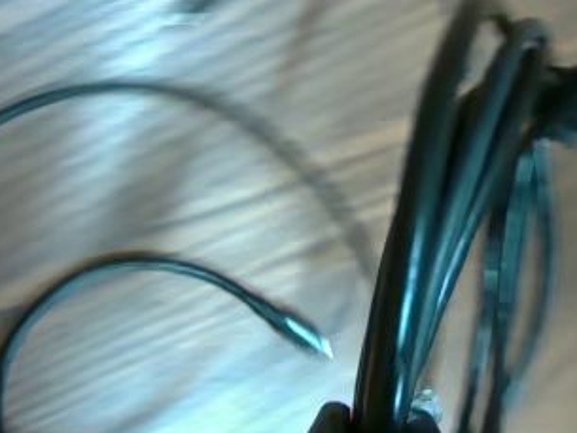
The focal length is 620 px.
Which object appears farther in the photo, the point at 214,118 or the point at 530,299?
the point at 530,299

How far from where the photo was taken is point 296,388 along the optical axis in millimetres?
284

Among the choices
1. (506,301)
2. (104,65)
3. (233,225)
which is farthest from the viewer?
(506,301)

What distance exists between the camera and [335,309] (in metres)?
0.284

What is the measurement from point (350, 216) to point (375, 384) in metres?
0.196

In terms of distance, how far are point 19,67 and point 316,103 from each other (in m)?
0.110

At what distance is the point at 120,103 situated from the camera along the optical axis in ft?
0.794

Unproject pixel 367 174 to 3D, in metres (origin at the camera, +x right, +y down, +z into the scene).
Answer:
(0.037, -0.019, 0.278)

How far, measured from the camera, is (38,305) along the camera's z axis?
245 mm

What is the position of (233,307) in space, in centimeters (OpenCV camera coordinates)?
(-2.2, 3.9, 26.8)

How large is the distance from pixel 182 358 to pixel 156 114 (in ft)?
0.329

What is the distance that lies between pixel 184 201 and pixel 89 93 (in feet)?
0.172

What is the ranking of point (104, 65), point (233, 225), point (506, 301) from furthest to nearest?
point (506, 301) > point (233, 225) > point (104, 65)

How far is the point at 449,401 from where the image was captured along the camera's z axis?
314mm

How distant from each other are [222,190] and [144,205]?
0.030m

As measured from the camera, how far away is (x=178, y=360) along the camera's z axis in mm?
265

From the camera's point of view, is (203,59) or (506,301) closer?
(203,59)

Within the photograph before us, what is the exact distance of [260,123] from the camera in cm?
25.9

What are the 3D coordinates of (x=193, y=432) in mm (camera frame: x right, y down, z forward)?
(-39, 93, 272)

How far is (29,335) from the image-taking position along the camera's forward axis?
0.245 m

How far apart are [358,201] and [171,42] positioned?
0.336ft

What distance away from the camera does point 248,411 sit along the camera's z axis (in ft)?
0.914
